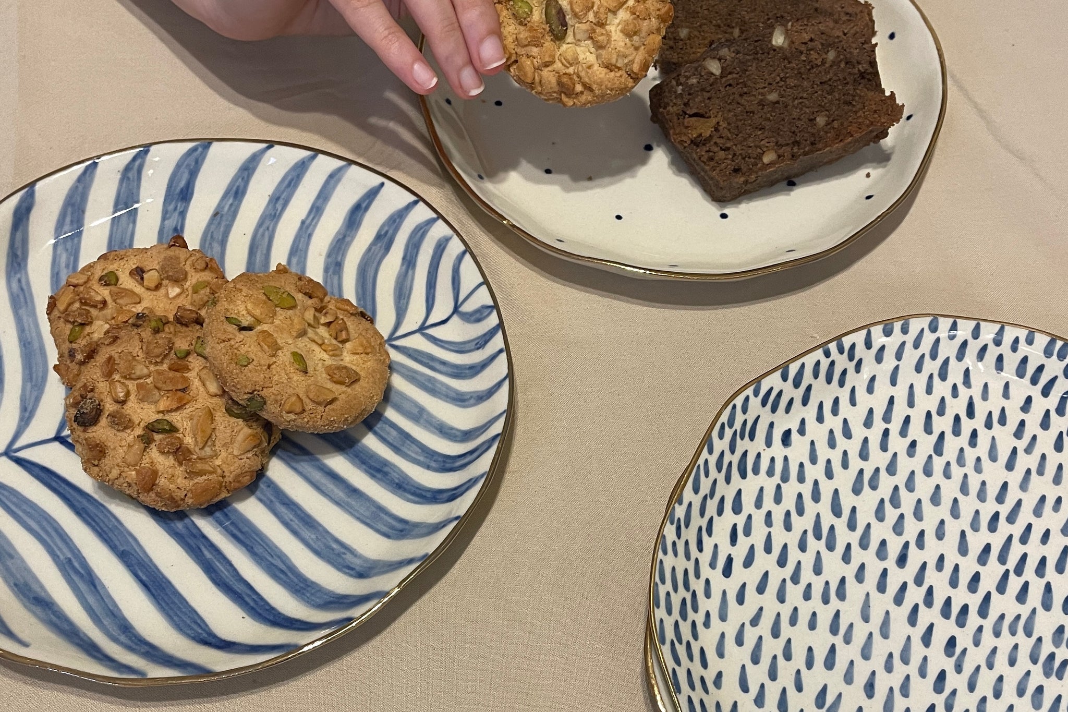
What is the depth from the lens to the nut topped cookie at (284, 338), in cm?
50.9
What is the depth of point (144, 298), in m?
0.53
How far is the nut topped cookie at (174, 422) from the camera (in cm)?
50.9
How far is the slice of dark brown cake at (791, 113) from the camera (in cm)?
58.3
